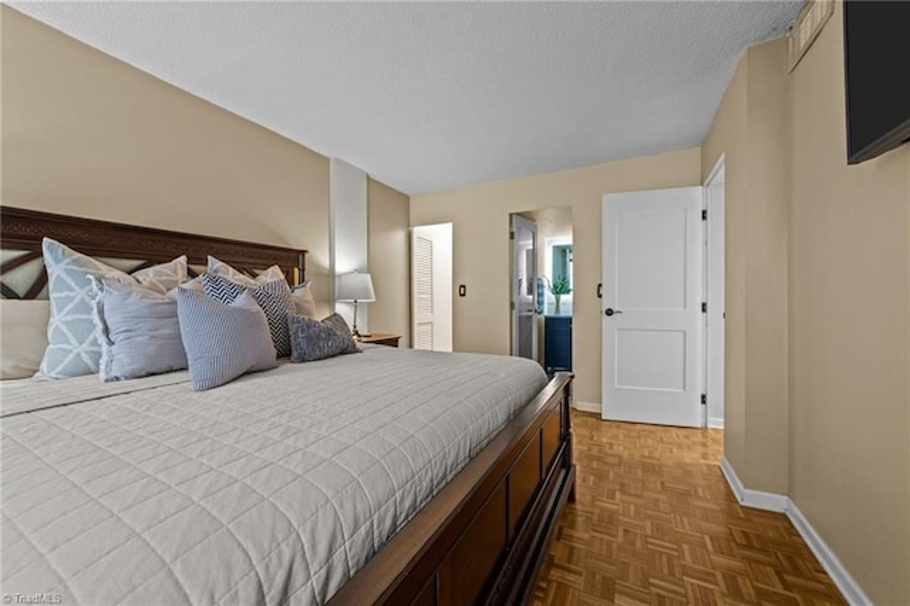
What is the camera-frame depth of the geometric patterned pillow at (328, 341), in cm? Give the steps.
Opposite edges: (289, 341), (356, 341)
True size across the line of sight ≈ 34.6 cm
Apparent size = 356 - 289 = 67 px
Focal length ≈ 390 px
Depth = focal length * true size / apparent size = 390 * 34.6 / 67 = 201.4 cm
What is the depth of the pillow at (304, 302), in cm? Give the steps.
Opposite edges: (304, 282), (313, 318)
True size across the line of sight ≈ 22.3 cm
Apparent size = sqrt((313 - 304)^2 + (318 - 282)^2) = 37 px
Depth = focal length * true size / apparent size = 390 * 22.3 / 37 = 235.1 cm
